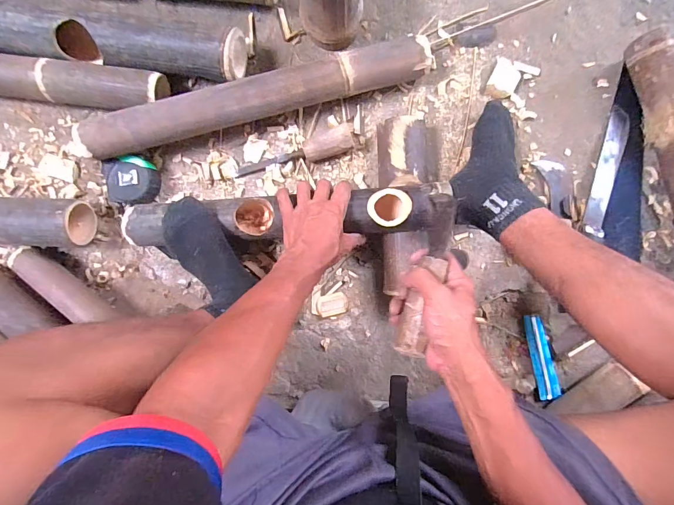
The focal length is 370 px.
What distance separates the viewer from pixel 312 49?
62.5cm

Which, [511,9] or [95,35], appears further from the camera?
[511,9]

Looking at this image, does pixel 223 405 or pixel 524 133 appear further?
pixel 524 133

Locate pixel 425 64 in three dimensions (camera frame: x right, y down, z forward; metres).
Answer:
(0.137, -0.292, 0.573)

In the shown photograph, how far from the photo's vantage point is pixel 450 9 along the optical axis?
0.621 metres

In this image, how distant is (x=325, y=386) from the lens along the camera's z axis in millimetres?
630

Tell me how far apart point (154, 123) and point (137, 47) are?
117mm

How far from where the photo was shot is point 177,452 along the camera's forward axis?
232mm

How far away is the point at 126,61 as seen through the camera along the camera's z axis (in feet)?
1.865

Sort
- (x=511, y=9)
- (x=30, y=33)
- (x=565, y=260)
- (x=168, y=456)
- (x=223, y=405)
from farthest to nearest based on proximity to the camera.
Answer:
1. (x=511, y=9)
2. (x=30, y=33)
3. (x=565, y=260)
4. (x=223, y=405)
5. (x=168, y=456)

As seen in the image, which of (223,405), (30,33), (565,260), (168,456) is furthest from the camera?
(30,33)

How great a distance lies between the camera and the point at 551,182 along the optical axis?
0.618m

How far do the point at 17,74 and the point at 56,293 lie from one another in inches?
13.71

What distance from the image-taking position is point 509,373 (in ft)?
2.082

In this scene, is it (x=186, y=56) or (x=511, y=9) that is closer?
(x=186, y=56)

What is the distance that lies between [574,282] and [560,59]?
0.430 metres

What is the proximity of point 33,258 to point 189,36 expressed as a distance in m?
0.427

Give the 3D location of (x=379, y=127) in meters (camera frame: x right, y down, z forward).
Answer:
(0.069, -0.201, 0.594)

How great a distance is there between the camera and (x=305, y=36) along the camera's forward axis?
2.035ft

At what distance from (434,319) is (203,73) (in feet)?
1.625

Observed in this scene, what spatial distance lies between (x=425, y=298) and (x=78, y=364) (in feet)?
1.053

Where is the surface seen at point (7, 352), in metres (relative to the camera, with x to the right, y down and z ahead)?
(-0.256, 0.078, 0.287)

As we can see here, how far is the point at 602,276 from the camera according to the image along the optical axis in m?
0.408
